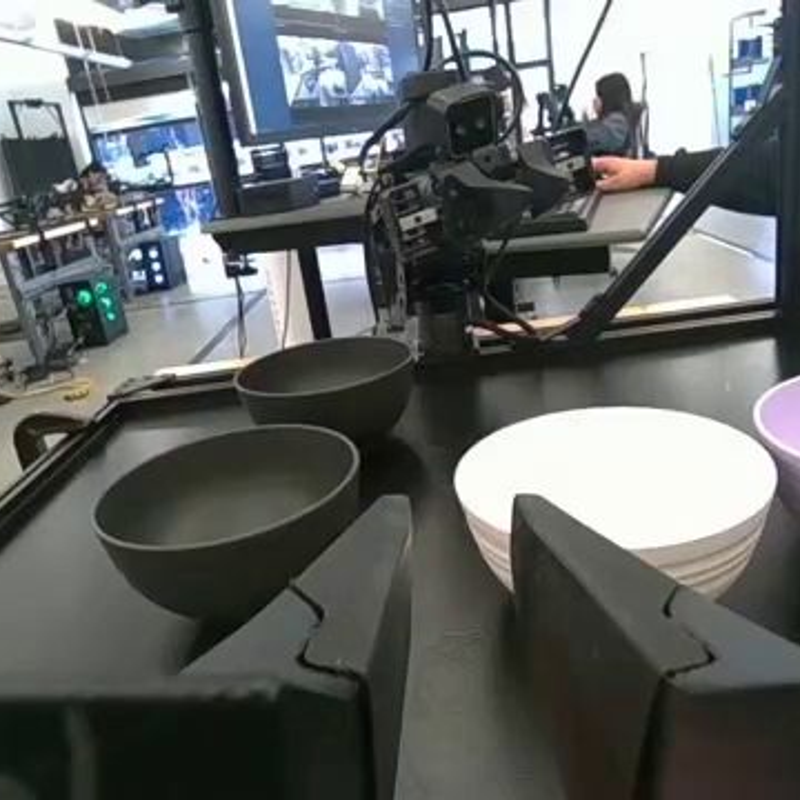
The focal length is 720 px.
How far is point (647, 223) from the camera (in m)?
1.11
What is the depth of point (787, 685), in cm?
4.4
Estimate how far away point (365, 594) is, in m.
0.07
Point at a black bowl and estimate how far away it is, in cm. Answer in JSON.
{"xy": [230, 510], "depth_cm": 47.0}
